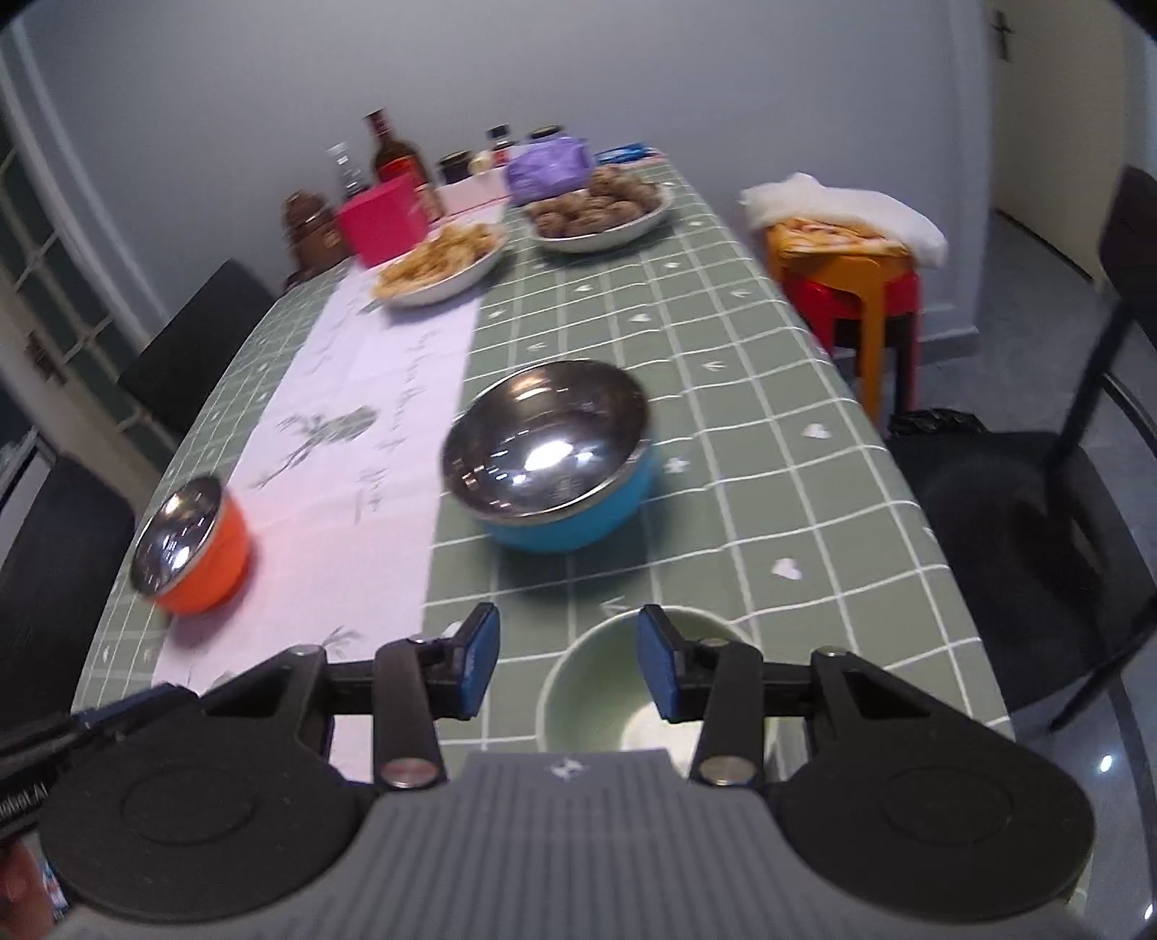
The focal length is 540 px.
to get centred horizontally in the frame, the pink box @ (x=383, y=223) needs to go right.
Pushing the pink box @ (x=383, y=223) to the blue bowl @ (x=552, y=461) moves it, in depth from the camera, closer
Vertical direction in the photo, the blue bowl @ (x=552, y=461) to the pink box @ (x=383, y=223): up.
